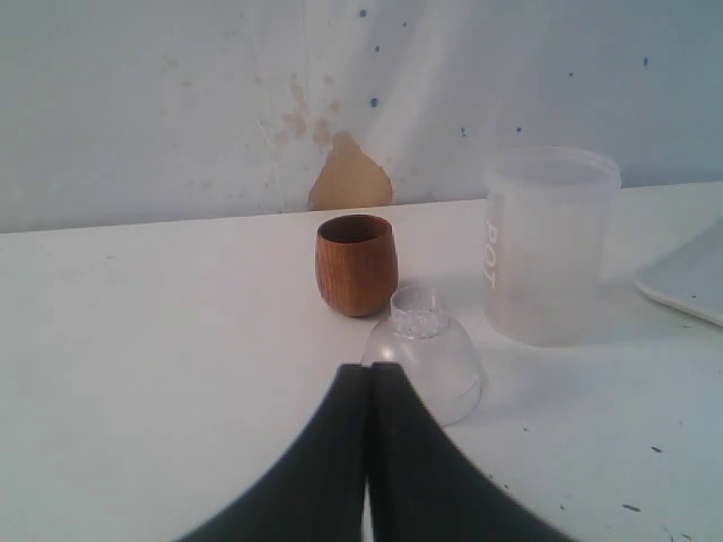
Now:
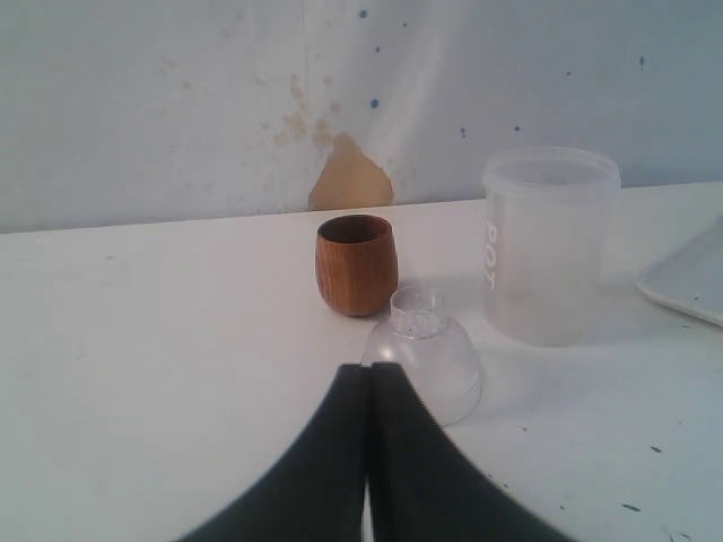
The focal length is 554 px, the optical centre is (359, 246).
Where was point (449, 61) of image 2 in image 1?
[449, 60]
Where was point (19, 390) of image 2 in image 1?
[19, 389]
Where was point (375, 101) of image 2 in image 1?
[375, 99]
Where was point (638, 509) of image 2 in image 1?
[639, 510]
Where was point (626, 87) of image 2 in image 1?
[626, 86]
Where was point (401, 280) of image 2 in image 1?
[401, 280]
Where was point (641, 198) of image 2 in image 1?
[641, 197]
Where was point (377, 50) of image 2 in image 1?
[377, 49]
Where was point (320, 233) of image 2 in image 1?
[320, 233]
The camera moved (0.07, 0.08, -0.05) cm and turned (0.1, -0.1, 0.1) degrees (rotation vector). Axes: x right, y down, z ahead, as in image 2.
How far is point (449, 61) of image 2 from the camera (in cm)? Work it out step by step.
Same point in image 1: (449, 60)
Lens distortion: small
Corrected for the turn = (449, 60) rotated by (-0.1, 0.1, -0.1) degrees = (450, 61)
Shift in x = 450 - 449 = 1 px, too small to triangulate
Estimated depth ≈ 63.9 cm
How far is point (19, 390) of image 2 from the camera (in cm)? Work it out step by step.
Same point in image 1: (19, 389)
Lens distortion: small
Corrected for the turn = (19, 389) rotated by (-0.1, 0.1, -0.1) degrees = (20, 390)
Shift in x = 20 - 19 = 1 px, too small to triangulate
Estimated depth ≈ 41.9 cm
